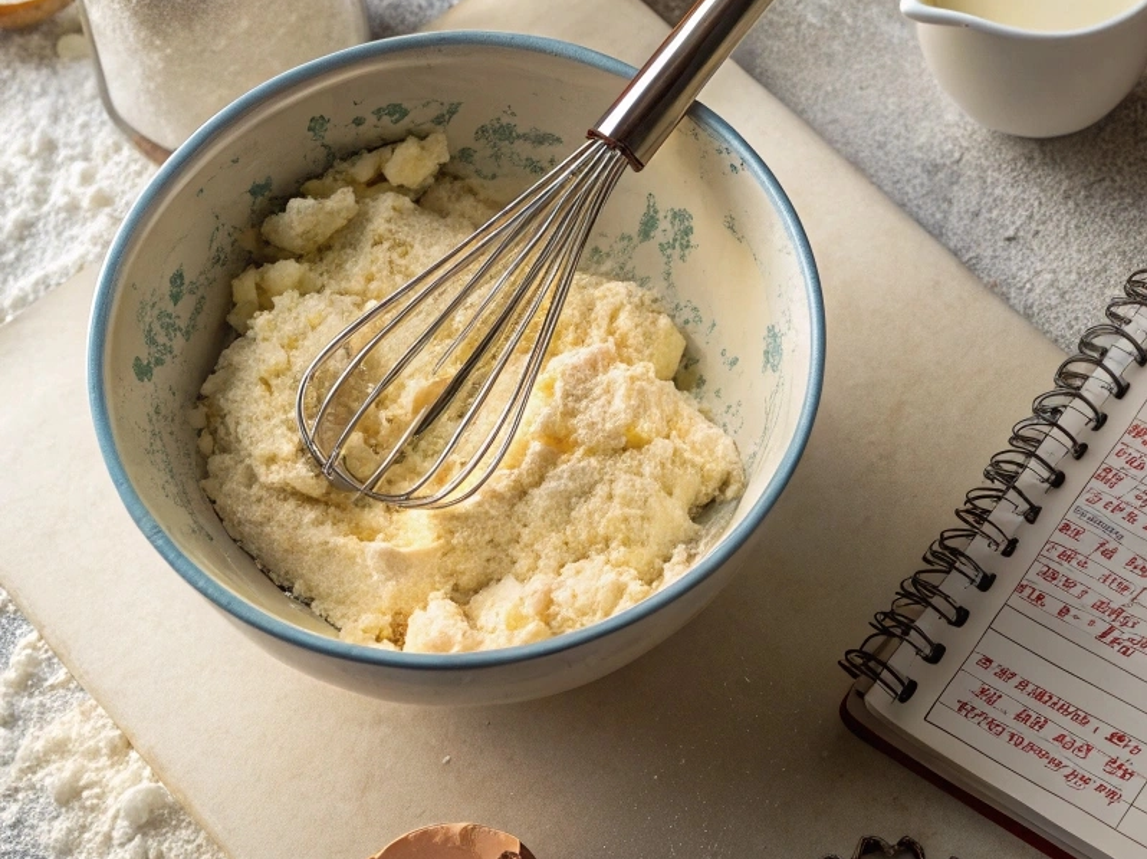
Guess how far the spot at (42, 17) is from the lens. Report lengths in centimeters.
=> 71.8 centimetres.
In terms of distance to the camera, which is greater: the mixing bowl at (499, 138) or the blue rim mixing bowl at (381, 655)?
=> The mixing bowl.
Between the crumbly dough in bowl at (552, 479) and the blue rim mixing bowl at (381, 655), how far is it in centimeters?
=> 7.2 centimetres.
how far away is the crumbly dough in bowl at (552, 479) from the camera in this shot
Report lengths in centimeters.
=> 57.2 centimetres.
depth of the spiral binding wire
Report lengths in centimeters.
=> 63.3 centimetres.
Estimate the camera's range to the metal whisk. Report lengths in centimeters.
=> 59.1 centimetres.
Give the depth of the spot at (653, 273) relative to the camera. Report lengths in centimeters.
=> 63.2 centimetres.
